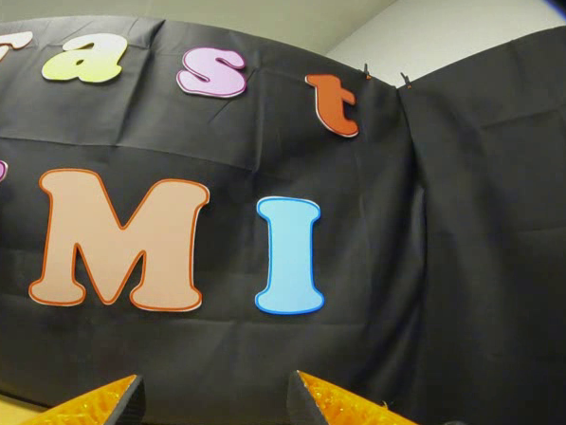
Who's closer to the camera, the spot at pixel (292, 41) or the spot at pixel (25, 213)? The spot at pixel (25, 213).
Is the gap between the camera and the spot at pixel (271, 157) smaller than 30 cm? No.
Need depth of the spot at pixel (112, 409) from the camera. 8.6 cm.
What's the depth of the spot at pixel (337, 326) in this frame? 68.6 cm.
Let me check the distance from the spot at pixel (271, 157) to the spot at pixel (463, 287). 70.8 cm.
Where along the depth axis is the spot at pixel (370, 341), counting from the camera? 71.9 cm.
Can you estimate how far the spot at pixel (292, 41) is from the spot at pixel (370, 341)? 224.5 cm.
